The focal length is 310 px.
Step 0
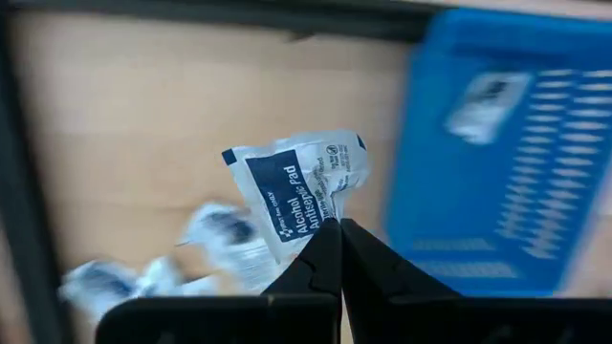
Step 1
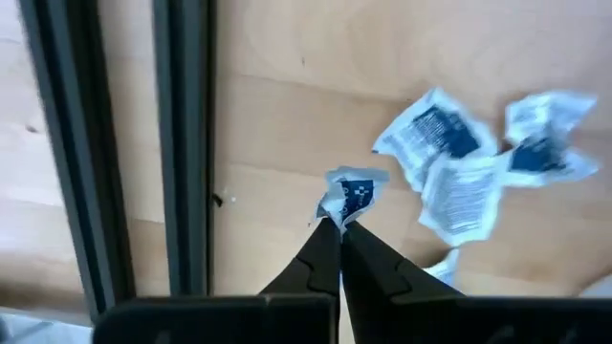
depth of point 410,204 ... 6.7 inches
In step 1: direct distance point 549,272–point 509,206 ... 2.2 inches
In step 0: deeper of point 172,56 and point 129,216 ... point 129,216
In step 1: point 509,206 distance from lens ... 6.5 inches
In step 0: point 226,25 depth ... 6.9 inches
